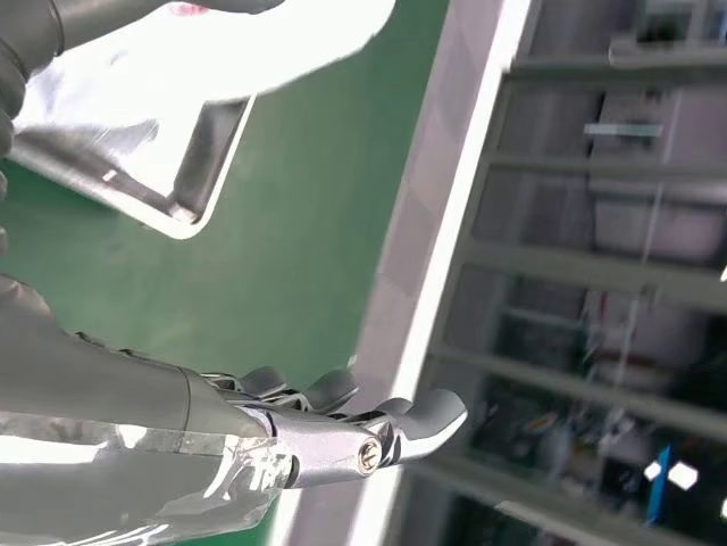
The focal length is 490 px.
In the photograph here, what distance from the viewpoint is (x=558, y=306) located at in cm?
251.3

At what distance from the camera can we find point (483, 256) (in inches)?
104.63

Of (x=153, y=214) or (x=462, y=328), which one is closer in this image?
(x=153, y=214)

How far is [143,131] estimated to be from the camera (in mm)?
250

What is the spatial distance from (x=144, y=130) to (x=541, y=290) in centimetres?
253.6

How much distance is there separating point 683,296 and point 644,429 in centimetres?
62.0

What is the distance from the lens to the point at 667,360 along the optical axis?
226.2 cm

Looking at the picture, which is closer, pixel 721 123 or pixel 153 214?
pixel 153 214

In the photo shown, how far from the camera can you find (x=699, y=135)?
245.8cm

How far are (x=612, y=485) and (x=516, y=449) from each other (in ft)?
1.402

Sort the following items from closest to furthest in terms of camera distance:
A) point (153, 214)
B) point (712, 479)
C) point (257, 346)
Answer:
point (153, 214) < point (257, 346) < point (712, 479)

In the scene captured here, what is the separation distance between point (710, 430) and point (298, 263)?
2301mm

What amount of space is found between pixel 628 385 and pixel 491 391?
0.623 m

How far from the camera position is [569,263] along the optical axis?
8.152ft

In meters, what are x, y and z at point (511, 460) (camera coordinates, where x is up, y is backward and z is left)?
(-0.920, -2.431, -0.726)

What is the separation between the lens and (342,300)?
1.967 ft

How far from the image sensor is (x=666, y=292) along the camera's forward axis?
2283mm

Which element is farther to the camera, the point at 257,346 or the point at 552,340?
the point at 552,340

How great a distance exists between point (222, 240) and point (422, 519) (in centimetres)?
242.8

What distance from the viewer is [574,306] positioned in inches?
97.81

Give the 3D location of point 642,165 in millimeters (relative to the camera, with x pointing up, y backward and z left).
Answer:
(535, -2502, -1385)

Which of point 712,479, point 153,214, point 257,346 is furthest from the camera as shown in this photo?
point 712,479

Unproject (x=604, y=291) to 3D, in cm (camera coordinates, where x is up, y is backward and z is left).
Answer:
(-9.2, -244.4, -117.5)
